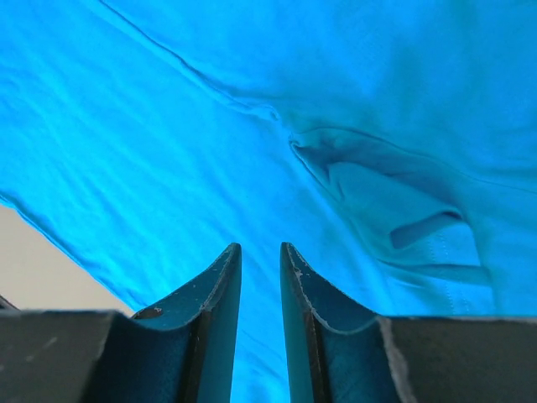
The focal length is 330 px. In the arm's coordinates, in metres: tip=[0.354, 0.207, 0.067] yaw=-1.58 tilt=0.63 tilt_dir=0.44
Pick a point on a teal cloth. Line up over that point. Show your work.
Teal cloth: pixel (168, 143)
Going straight down, the gripper lands at: (287, 213)
Gap right in the image ~ -0.077 m
Gap up in the image ~ 0.037 m
Image right, in the arm's axes = (cos(yaw), sin(yaw)) = (cos(-1.58), sin(-1.58)) = (-0.009, -1.000)
Image up, in the arm's axes = (-sin(yaw), cos(yaw)) = (1.000, -0.009)
Move = gap right * image right + gap up * image up = -0.077 * (-0.009, -1.000) + 0.037 * (1.000, -0.009) = (0.038, 0.077) m
New position = tip + move = (0.354, 0.207) + (0.038, 0.077) = (0.392, 0.284) m
Length of the move = sqrt(0.038**2 + 0.077**2) = 0.086 m
Lined up before the move (within 0.02 m)? 0.086 >= 0.02, so no
